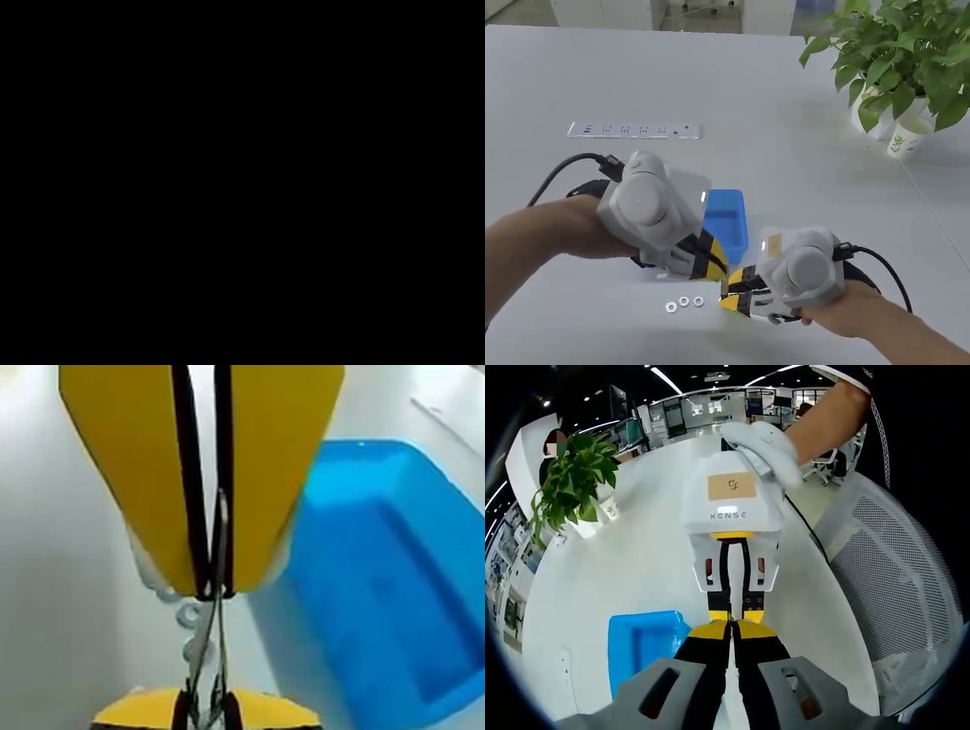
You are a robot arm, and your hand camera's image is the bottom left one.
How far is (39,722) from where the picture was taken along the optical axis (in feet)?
0.41

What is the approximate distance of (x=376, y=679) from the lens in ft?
0.41

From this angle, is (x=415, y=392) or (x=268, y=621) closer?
(x=268, y=621)

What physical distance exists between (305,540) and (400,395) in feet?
1.36

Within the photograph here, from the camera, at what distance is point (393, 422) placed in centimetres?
37.8

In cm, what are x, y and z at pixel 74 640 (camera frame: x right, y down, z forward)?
(-8.3, 4.8, 15.9)

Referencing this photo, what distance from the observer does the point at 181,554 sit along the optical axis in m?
0.06

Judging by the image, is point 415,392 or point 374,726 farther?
point 415,392

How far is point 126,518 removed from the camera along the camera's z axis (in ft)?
0.20

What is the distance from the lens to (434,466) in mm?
212

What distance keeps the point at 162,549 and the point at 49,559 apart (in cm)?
16.3

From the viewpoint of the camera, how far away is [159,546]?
2.46 inches

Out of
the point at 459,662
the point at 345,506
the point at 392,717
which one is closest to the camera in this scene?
the point at 392,717

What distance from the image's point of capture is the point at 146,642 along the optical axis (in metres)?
0.17

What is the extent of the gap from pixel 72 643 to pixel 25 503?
0.13 metres

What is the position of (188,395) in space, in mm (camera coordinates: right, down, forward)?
(-10, -27, 59)

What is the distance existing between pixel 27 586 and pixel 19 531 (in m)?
0.05

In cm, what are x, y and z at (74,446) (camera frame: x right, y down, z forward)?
(-14.7, -8.9, 27.8)

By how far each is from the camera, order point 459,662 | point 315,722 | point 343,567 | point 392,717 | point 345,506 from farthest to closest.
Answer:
1. point 345,506
2. point 459,662
3. point 343,567
4. point 392,717
5. point 315,722

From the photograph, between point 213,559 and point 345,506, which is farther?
point 345,506

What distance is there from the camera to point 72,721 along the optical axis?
5.17 inches

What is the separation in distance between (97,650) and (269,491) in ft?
0.45
